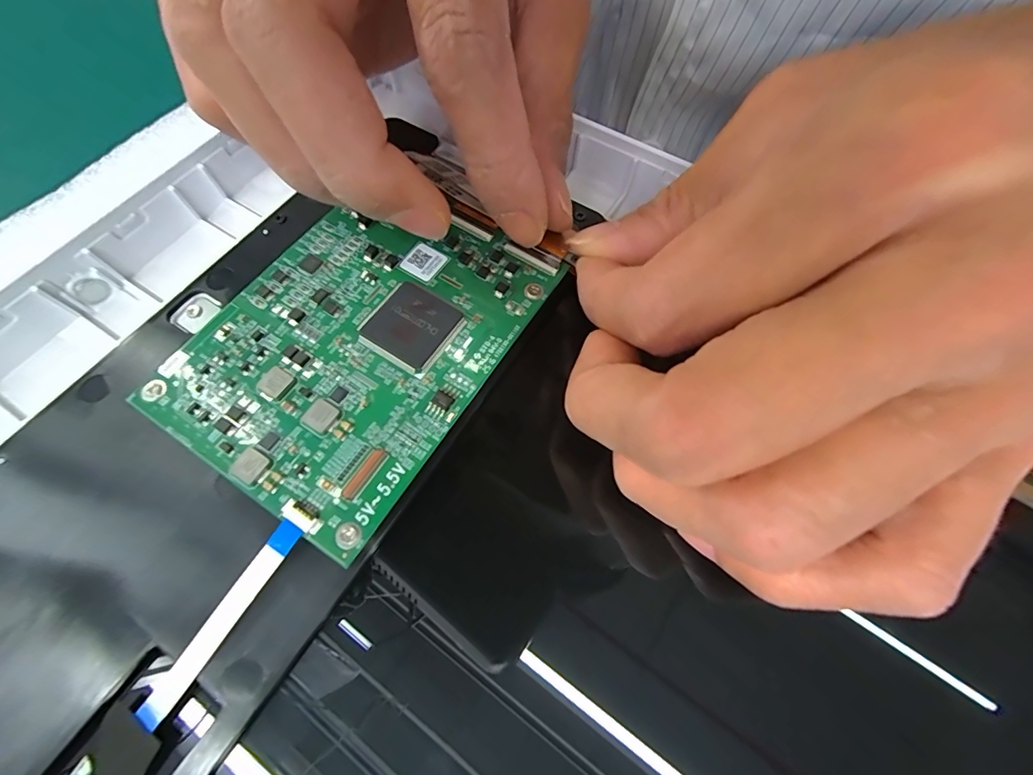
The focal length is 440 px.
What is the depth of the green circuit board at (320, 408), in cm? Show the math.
Endpoints: (464, 228), (259, 506)
Actual span ~ 8.9 cm
Span in the image = sqrt((464 - 259)**2 + (506 - 228)**2) = 345 px
Depth = focal length * actual span / span in the image = 440 * 8.9 / 345 = 11.4 cm
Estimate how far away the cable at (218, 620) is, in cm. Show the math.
Endpoints: (293, 522), (141, 725)
Actual span ~ 5.2 cm
Span in the image = sqrt((293 - 141)**2 + (725 - 522)**2) = 254 px
Depth = focal length * actual span / span in the image = 440 * 5.2 / 254 = 9.0 cm
